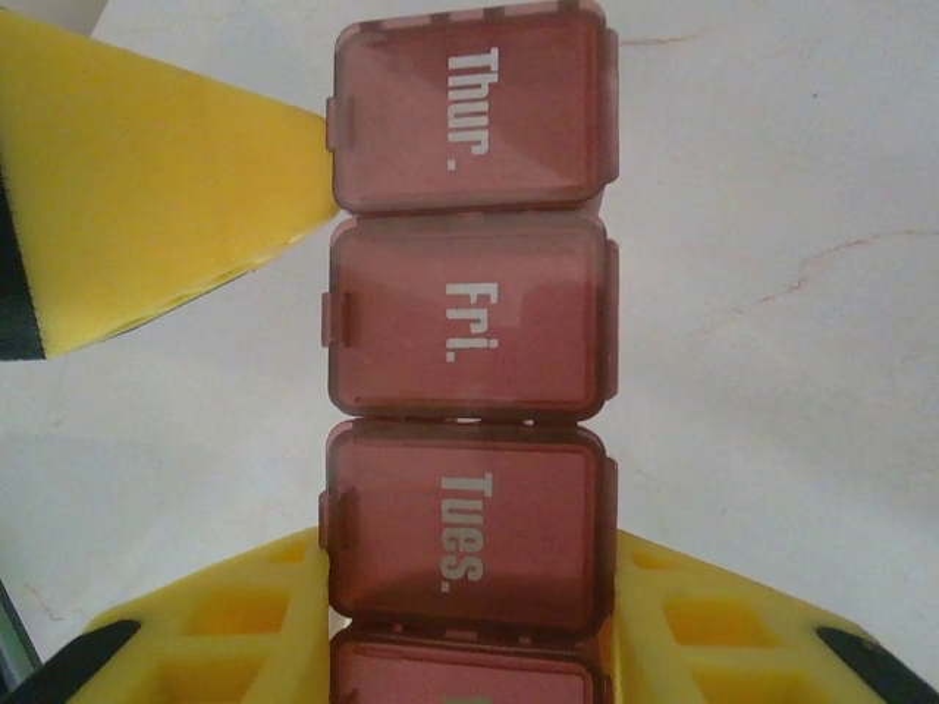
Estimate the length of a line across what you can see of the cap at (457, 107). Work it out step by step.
Actual size ≈ 3.9 cm
Edge pixels: (328, 113), (616, 101)
Size in pixels = √((616 - 328)² + (113 - 101)²) = 288 px
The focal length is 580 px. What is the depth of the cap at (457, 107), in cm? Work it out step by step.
Depth = focal length × actual size / size in pixels = 580 × 3.9 / 288 = 7.9 cm
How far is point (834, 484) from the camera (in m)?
0.167
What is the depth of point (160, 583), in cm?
28.5
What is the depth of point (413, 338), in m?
0.077
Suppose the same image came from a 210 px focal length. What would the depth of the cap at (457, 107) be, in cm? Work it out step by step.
Depth = focal length × actual size / size in pixels = 210 × 3.9 / 288 = 2.8 cm
